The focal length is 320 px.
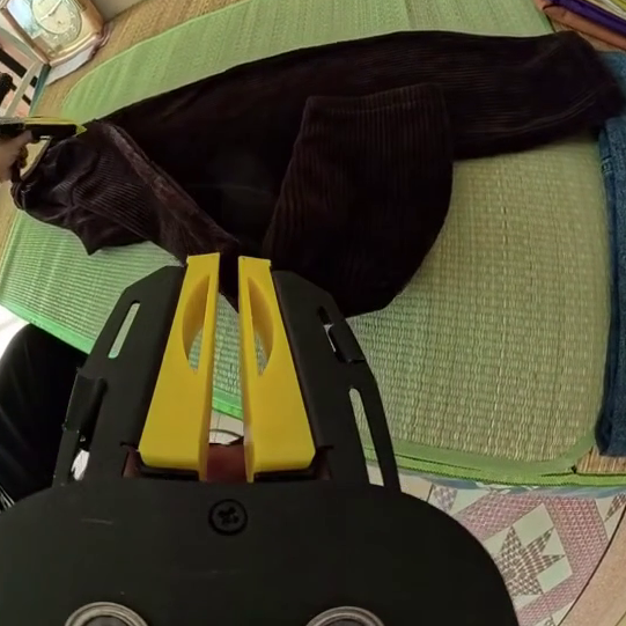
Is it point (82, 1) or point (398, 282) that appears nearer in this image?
point (398, 282)

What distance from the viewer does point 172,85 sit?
429 millimetres

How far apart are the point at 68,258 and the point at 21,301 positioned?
0.183 m

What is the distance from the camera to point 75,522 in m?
0.039

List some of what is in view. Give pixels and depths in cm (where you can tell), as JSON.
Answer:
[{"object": "dark brown corduroy pants", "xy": [365, 142]}, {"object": "green mat", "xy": [503, 306], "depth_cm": 26.2}]

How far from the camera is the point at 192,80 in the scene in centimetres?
41.4

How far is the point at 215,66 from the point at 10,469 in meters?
0.714

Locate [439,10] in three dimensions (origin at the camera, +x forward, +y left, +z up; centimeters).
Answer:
(30.8, -20.3, 38.4)

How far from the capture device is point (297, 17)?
372mm

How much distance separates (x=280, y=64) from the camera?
0.359 meters

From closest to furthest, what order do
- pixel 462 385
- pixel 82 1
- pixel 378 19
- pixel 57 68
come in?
pixel 462 385 → pixel 378 19 → pixel 82 1 → pixel 57 68

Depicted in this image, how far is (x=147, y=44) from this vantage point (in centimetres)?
48.4

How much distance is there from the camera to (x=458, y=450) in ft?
0.837

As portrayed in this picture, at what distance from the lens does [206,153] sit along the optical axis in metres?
0.363

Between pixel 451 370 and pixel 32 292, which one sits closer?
pixel 451 370

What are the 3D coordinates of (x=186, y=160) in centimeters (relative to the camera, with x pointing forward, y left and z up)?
(36.7, 15.9, 19.9)

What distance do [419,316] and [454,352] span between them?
0.140 ft

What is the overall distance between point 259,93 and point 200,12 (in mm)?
361
